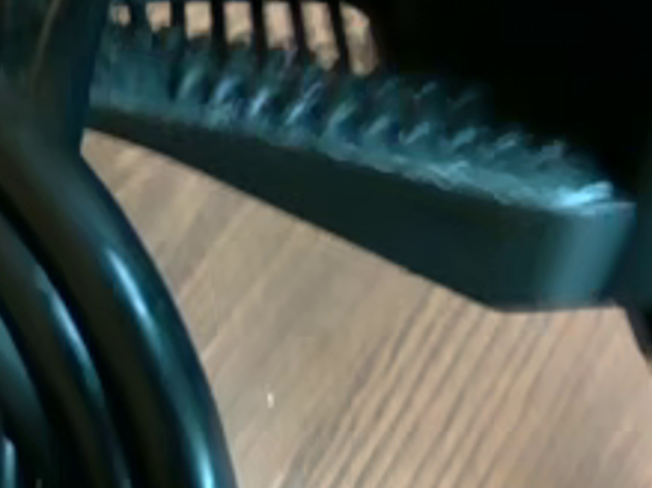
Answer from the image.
| the spot at x=582, y=358 camera depth | 46 centimetres |
| farther one between the spot at x=314, y=418 and the spot at x=519, y=126 | the spot at x=314, y=418 |
| foreground pick, the spot at x=576, y=355 vs the spot at x=346, y=120 | the spot at x=346, y=120 |
| camera range to the spot at x=108, y=415 | 6 centimetres |
